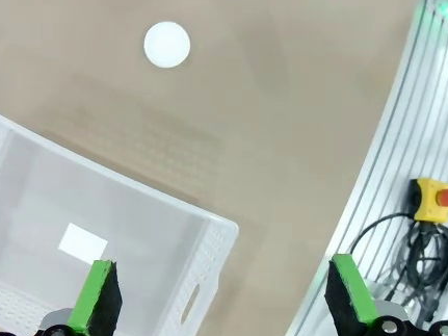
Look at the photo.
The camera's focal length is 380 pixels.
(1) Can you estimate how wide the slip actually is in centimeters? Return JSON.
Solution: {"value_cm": 5.0}
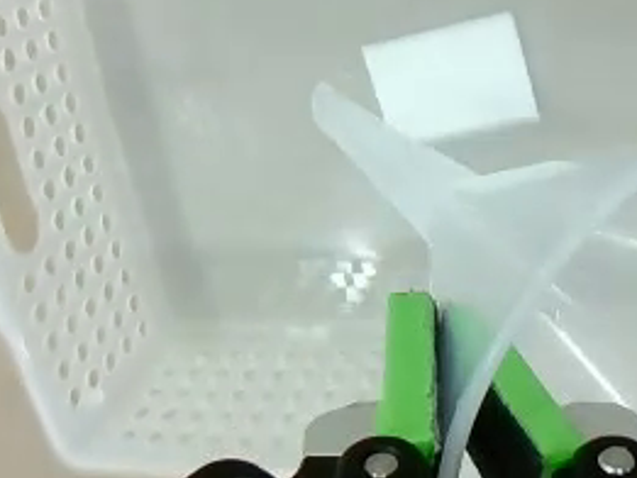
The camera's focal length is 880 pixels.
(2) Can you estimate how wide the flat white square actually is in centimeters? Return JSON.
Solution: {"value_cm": 3.5}
